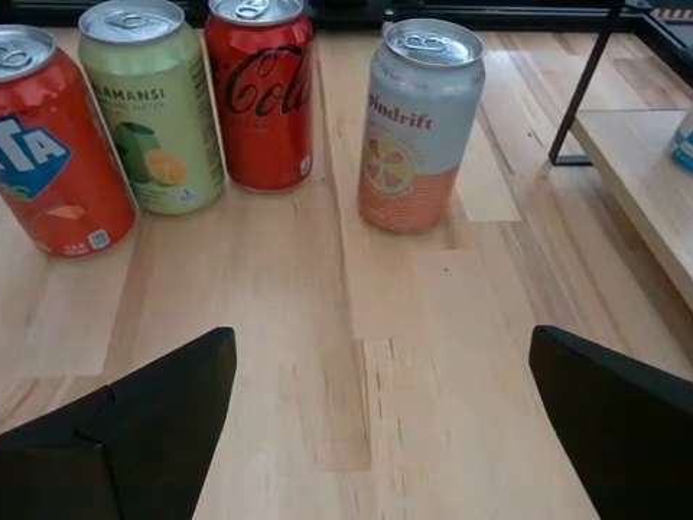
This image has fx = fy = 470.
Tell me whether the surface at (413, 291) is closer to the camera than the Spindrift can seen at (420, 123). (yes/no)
no

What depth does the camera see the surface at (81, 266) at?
11.6 in

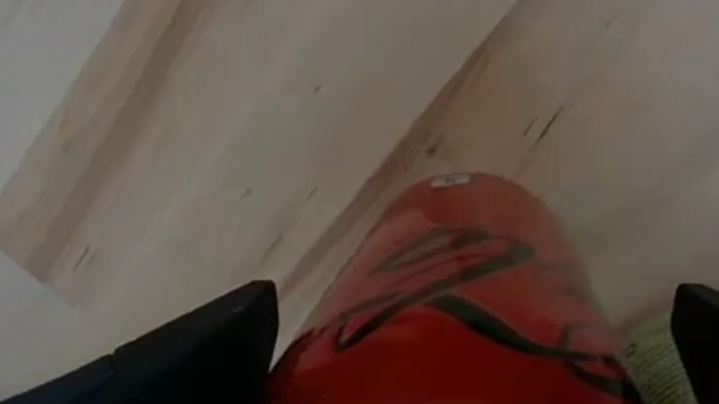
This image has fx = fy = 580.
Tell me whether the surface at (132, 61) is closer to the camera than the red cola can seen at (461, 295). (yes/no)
no

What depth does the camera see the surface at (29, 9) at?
7.8 in

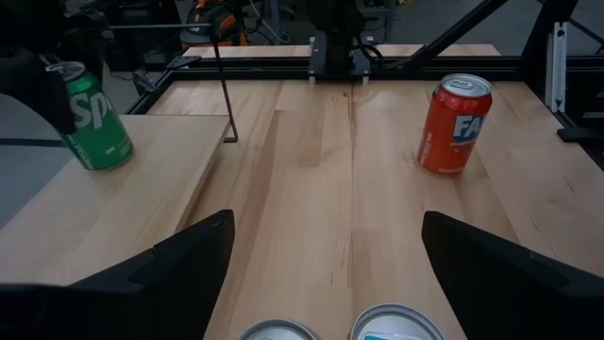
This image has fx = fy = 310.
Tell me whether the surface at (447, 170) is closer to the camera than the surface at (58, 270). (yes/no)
no

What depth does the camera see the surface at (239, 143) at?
19.6 in

